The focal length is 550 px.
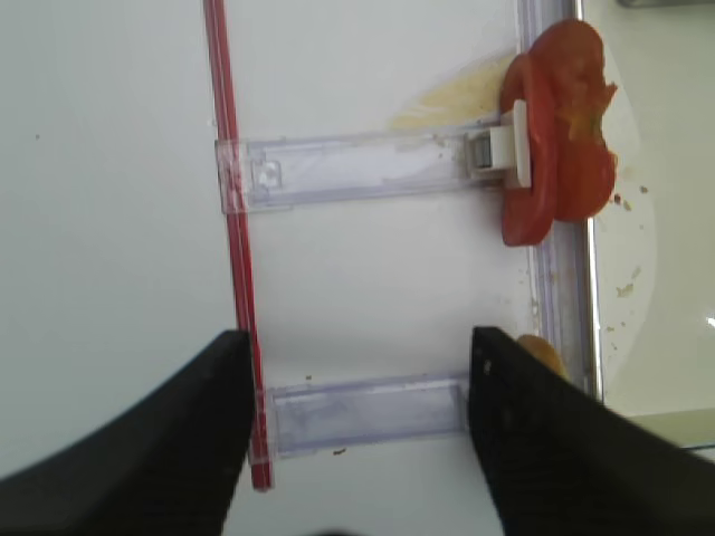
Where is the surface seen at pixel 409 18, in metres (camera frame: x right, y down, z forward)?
(0.027, -0.120, 0.294)

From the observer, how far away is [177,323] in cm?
30.3

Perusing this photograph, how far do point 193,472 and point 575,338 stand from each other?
0.27 m

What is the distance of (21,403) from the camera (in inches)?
11.96

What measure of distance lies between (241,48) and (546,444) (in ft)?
0.88

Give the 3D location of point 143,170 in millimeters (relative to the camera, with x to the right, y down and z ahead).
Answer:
(-116, -39, 295)

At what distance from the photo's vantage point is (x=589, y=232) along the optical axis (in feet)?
0.96

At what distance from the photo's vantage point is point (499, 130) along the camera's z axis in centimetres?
25.9

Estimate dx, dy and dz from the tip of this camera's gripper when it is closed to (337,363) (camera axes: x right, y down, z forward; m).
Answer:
(-0.013, 0.040, 0.187)

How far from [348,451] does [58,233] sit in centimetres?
19.9

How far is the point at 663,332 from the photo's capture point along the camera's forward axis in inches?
12.29

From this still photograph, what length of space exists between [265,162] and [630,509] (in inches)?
10.37

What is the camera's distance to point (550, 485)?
75mm

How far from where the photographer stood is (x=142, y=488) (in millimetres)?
64

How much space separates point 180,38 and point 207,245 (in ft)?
0.36

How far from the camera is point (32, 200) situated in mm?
295

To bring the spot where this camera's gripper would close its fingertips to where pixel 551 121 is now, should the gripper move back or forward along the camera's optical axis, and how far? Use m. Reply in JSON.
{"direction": "forward", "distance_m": 0.135}

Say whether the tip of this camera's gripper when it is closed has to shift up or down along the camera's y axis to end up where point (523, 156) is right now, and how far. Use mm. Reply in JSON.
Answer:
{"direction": "up", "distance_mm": 68}

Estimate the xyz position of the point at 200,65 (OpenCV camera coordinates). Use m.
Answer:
(-0.084, -0.094, 0.292)

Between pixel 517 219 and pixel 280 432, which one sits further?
pixel 280 432

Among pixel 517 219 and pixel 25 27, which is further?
pixel 25 27

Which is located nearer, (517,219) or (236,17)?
(517,219)

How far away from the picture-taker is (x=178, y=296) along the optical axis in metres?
0.30

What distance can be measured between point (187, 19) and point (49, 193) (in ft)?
0.39

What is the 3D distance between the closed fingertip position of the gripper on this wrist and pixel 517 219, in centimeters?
16.8
